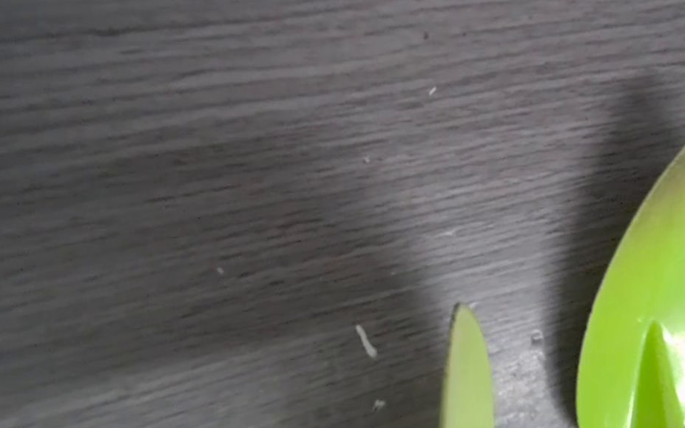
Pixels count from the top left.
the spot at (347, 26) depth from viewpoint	12 cm.
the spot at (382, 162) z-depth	12 cm.
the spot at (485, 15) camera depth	12 cm.
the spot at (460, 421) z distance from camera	9 cm.
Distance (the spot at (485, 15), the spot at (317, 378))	9 cm.
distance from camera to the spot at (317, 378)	13 cm.
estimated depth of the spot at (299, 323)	12 cm.
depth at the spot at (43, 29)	11 cm.
